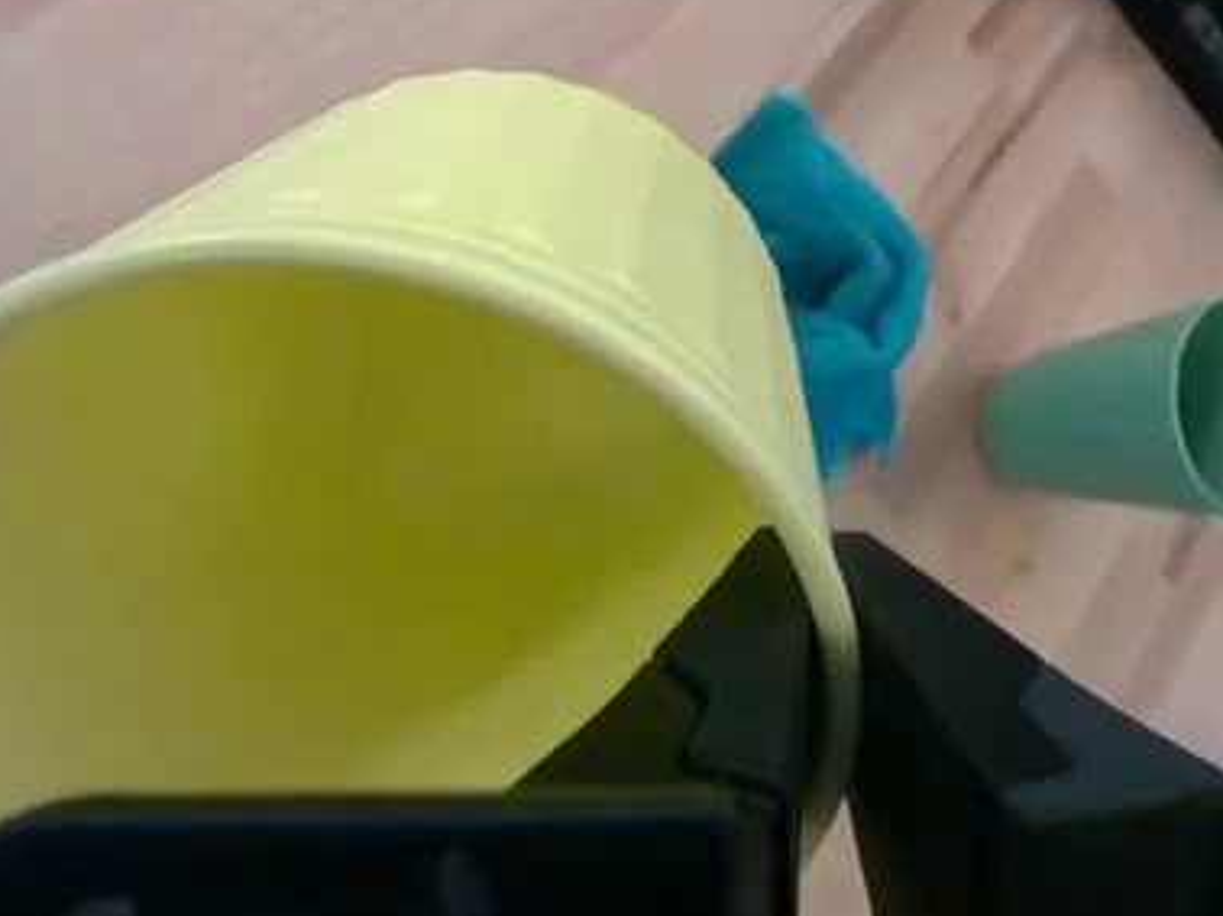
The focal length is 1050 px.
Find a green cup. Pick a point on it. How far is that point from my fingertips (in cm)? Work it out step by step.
Where the fingertips would meet: pixel (815, 575), depth ≈ 11.0 cm
Green cup: pixel (1166, 415), depth ≈ 37.5 cm
Ahead = object depth - fingertip depth = 37.5 - 11.0 = 26.5 cm
Right of the fingertips ≈ 15.1 cm
Down from the fingertips ≈ -1.1 cm
Total distance = √(ahead² + right² + down²) = √(26.5² + 15.1² + (-1.1)²) = 30.5 cm
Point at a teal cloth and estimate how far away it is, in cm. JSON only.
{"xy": [842, 241], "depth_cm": 39.8}
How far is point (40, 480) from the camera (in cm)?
10.6
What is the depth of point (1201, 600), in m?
0.54
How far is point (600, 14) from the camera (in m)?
0.26
